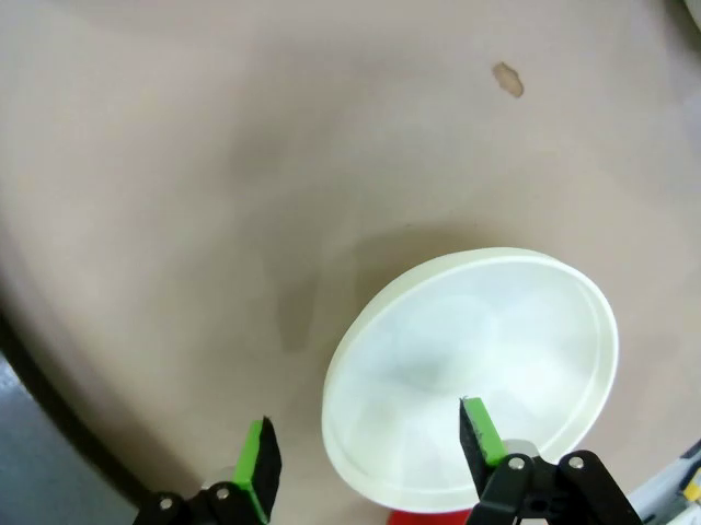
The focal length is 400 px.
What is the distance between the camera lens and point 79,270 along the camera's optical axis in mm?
133

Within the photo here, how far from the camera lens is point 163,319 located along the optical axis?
5.79 inches

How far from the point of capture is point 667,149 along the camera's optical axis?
0.516ft

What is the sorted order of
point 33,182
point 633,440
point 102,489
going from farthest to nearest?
point 633,440, point 102,489, point 33,182

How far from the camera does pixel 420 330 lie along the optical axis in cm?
15.5

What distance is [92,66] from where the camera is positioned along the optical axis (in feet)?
0.353

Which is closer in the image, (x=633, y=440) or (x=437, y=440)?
(x=437, y=440)

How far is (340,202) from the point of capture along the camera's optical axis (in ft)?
0.466

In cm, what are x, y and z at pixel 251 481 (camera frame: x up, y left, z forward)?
(-6.0, 2.6, 10.1)

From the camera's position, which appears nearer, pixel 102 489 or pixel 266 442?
pixel 266 442

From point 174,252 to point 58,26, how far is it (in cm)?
10.1

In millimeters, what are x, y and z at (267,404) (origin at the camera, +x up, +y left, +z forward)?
(-60, 33, 170)

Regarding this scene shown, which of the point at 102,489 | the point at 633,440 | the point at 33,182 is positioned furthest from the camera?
the point at 633,440

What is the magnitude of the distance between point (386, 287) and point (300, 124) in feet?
0.230

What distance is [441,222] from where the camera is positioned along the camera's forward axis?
0.151m

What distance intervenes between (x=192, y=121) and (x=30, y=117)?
0.068 meters

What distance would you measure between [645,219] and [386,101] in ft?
0.519

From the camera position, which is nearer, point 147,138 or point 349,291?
point 147,138

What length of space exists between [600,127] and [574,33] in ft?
0.147

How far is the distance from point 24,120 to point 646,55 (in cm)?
28.0

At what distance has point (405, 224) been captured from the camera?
0.489ft

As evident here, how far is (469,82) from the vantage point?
132mm

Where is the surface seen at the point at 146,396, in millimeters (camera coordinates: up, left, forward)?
(-57, 89, 159)
